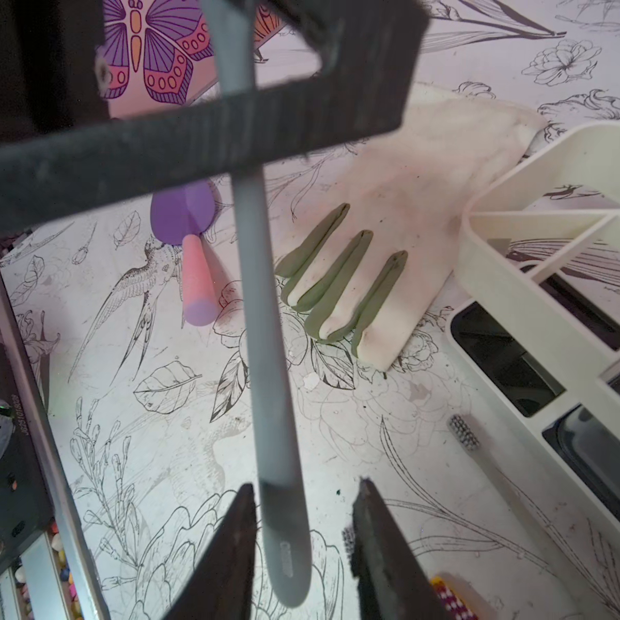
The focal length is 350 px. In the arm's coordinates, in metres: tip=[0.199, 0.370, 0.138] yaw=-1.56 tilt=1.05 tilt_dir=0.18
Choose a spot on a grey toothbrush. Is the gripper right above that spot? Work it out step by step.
Grey toothbrush: at (569, 575)
Where the gripper would land: (306, 503)
Offset right in the image ≈ 0.093 m
Offset up in the image ≈ -0.020 m
Image right, in the arm's axes = (cos(yaw), sin(yaw)) = (cos(-1.56), sin(-1.56)) = (0.011, -1.000)
Image up, in the arm's axes = (-sin(yaw), cos(yaw)) = (1.000, 0.011)
Move = offset right * image right + offset up * image up = 0.093 * (0.011, -1.000) + (-0.020) * (1.000, 0.011) = (-0.019, -0.093) m
Goal = tip + move = (0.199, 0.370) + (-0.019, -0.093) = (0.180, 0.277) m
Distance to move = sqrt((-0.019)^2 + (-0.093)^2) = 0.095 m
Lined up (within 0.02 m)? 0.095 >= 0.02, so no
